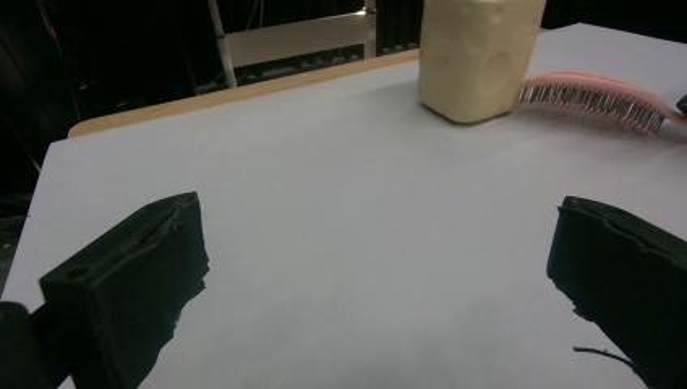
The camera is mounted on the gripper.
Question: Estimate depth: the hairbrush at <600, 98>. In meters, please. Leave out the unit.
Answer: 0.314

Question: Is the cup at <478, 55> located more distant from the camera compared to the surface at <200, 72>?
Answer: No

Question: I'd like the distance from the camera to the surface at <470, 112>. In meters, please. Leave out the unit.
Answer: 0.328

Question: how far is the cup at <478, 55> from the hairbrush at <600, 98> in real life
In meters, please. Leave out the unit.
Answer: 0.123

Question: How far into the scene is the surface at <379, 286>, counting from the camera in meters? Leave out the unit.
Answer: 0.200

